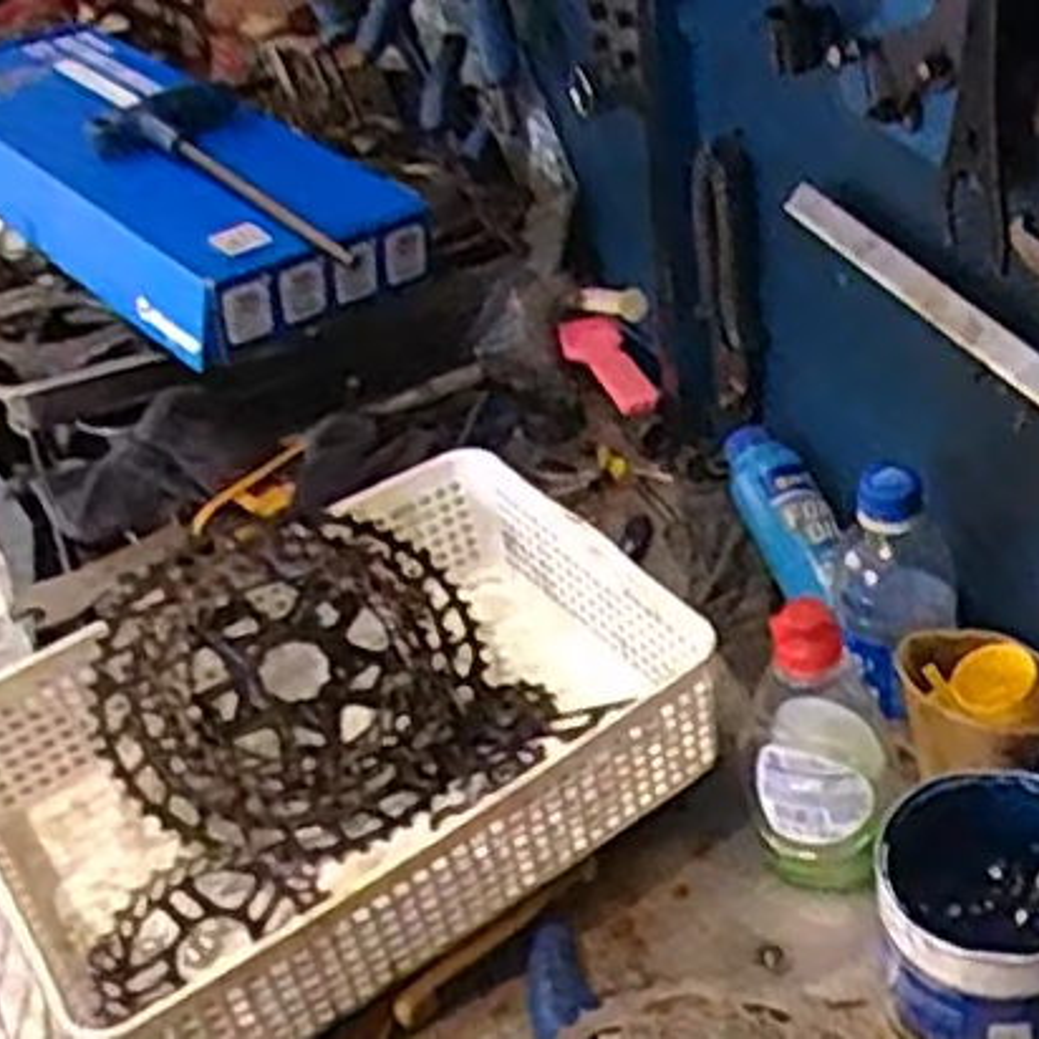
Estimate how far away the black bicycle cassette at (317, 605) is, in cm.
79.3
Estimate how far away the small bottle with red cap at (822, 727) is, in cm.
72.5
